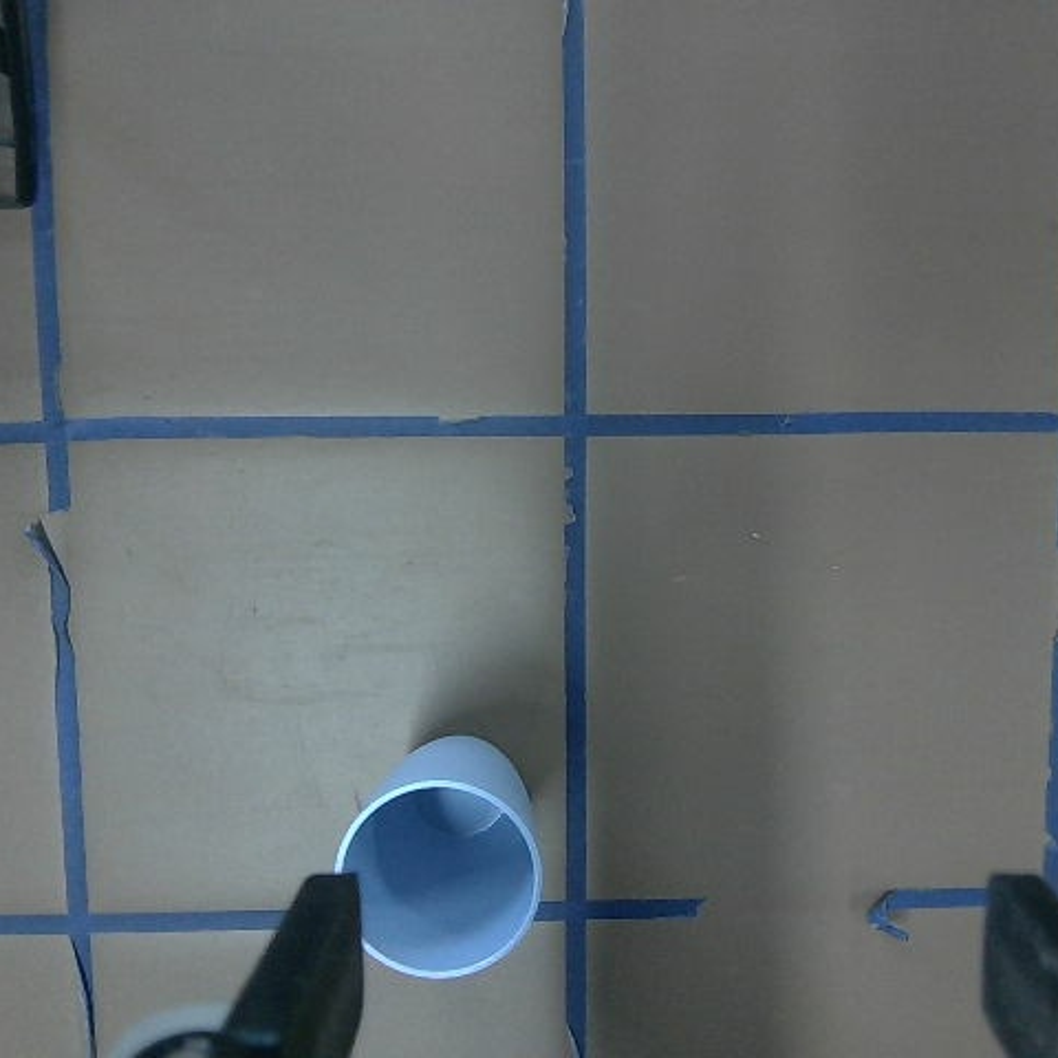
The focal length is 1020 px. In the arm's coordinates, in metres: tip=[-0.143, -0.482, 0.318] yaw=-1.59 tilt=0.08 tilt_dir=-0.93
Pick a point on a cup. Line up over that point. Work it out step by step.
Cup: at (439, 849)
Where the gripper would land: (574, 608)
Error right in the picture ~ -0.068 m
Error up in the picture ~ -0.110 m
Picture right, in the arm's axes = (cos(yaw), sin(yaw)) = (cos(-1.59), sin(-1.59)) = (-0.019, -1.000)
Picture up, in the arm's axes = (-sin(yaw), cos(yaw)) = (1.000, -0.019)
Move = error right * picture right + error up * picture up = -0.068 * (-0.019, -1.000) + (-0.110) * (1.000, -0.019) = (-0.109, 0.070) m
Target = tip + move = (-0.143, -0.482) + (-0.109, 0.070) = (-0.252, -0.412) m
Distance to move = sqrt((-0.109)**2 + 0.070**2) = 0.130 m
Lined up before moving (within 0.02 m)? 0.130 >= 0.02, so no
